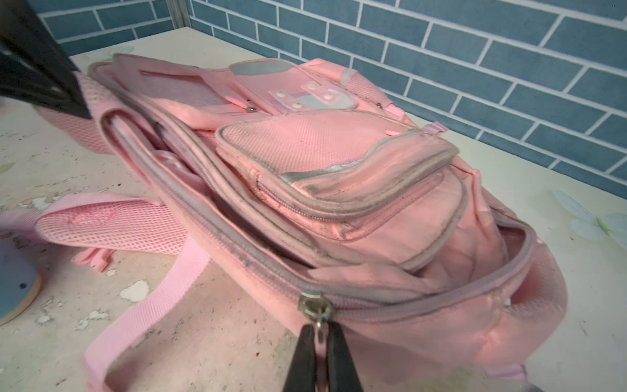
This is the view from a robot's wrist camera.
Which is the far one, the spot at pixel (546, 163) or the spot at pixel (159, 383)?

The spot at pixel (546, 163)

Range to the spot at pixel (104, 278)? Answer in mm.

210 mm

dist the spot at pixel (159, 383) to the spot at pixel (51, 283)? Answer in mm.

133 mm

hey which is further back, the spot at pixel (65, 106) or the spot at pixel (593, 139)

The spot at pixel (593, 139)

